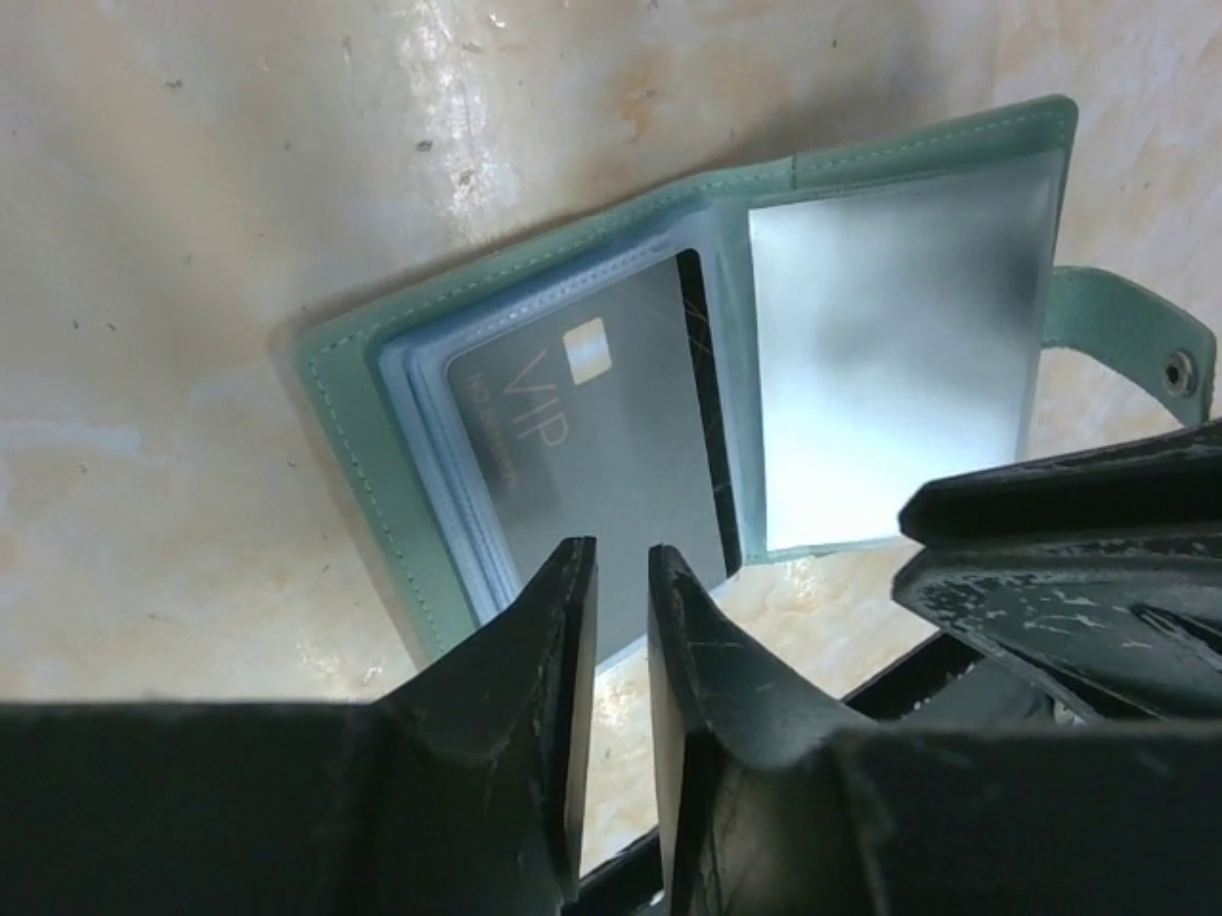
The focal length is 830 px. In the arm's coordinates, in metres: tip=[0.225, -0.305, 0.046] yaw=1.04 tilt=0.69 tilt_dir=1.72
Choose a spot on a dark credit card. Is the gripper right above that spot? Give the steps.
Dark credit card: pixel (588, 419)
Spot straight below the gripper: (559, 517)
Offset right in the picture ≈ 0.005 m
Offset up in the picture ≈ 0.021 m
Picture right, in the arm's axes = (cos(yaw), sin(yaw)) = (cos(1.04), sin(1.04)) = (0.506, 0.862)
Picture up, in the arm's axes = (-sin(yaw), cos(yaw)) = (-0.862, 0.506)
Move = offset right * picture right + offset up * picture up = 0.005 * (0.506, 0.862) + 0.021 * (-0.862, 0.506) = (-0.016, 0.015) m
New position = tip + move = (0.225, -0.305) + (-0.016, 0.015) = (0.209, -0.290) m
Distance to move = sqrt((-0.016)^2 + 0.015^2) = 0.022 m
Lined up (within 0.02 m)? 0.022 >= 0.02, so no
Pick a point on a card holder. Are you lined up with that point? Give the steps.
Card holder: pixel (892, 301)
Spot straight below the gripper: (559, 517)
Offset right in the picture ≈ 0.071 m
Offset up in the picture ≈ 0.037 m
Picture right, in the arm's axes = (cos(yaw), sin(yaw)) = (cos(1.04), sin(1.04)) = (0.506, 0.862)
Picture up, in the arm's axes = (-sin(yaw), cos(yaw)) = (-0.862, 0.506)
Move = offset right * picture right + offset up * picture up = 0.071 * (0.506, 0.862) + 0.037 * (-0.862, 0.506) = (0.004, 0.080) m
New position = tip + move = (0.225, -0.305) + (0.004, 0.080) = (0.229, -0.225) m
Distance to move = sqrt(0.004^2 + 0.080^2) = 0.080 m
Lined up (within 0.02 m)? 0.080 >= 0.02, so no
